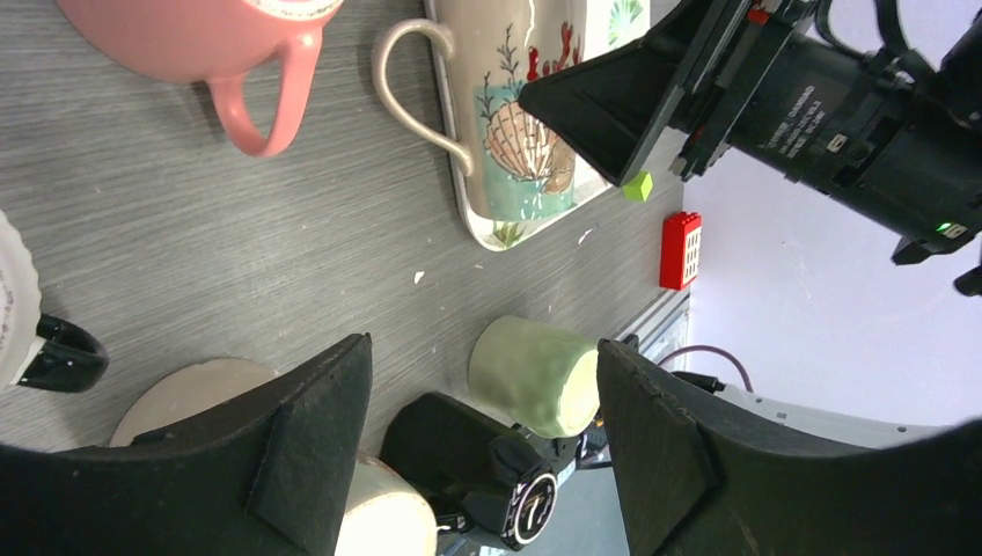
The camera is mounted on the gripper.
Based on the image, should the gripper go right or left to steer clear of the black mug at column 63, row 367?
a) left b) right
-> b
Do the gripper's fingertips sit within 30 centimeters of the pink mug at column 185, row 41, measured in a straight line?
a) No b) Yes
-> b
If the robot picked up the pink mug at column 185, row 41, which way would it have to carry it in the image to reach the black mug at column 63, row 367, down or up?
a) up b) down
-> b
